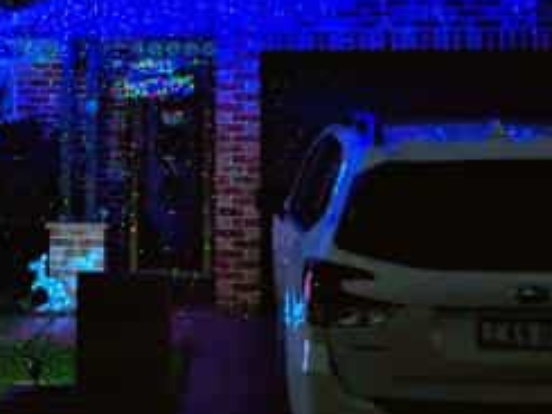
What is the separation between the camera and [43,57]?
12.1 meters

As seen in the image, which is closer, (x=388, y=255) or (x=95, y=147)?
(x=388, y=255)

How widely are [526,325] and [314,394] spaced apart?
0.89 m

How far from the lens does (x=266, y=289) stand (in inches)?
418

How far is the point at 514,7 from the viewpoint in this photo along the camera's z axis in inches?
408

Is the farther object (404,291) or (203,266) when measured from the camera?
(203,266)

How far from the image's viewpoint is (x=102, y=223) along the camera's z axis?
1081 cm

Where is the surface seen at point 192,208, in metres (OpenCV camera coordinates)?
(-0.87, 0.01, 11.73)

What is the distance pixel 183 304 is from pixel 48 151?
2177 millimetres

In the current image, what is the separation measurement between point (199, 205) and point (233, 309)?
5.14 ft

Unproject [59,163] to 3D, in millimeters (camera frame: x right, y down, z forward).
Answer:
(-2233, -450, 11557)

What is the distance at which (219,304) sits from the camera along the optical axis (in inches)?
416

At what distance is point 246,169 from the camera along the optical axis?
1039 cm

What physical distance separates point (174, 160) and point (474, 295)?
7315mm

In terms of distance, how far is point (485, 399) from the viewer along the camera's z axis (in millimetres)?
4658

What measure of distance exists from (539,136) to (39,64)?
26.2 feet

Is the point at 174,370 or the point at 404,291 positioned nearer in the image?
the point at 404,291

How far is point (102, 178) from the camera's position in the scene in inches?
455

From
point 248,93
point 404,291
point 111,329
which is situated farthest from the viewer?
point 248,93

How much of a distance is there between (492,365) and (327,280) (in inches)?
28.3

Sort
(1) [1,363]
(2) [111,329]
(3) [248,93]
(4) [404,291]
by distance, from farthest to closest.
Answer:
(3) [248,93]
(1) [1,363]
(2) [111,329]
(4) [404,291]

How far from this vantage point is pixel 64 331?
9787mm

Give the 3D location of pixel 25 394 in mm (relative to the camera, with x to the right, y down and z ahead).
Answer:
(-1380, 1039, 6210)
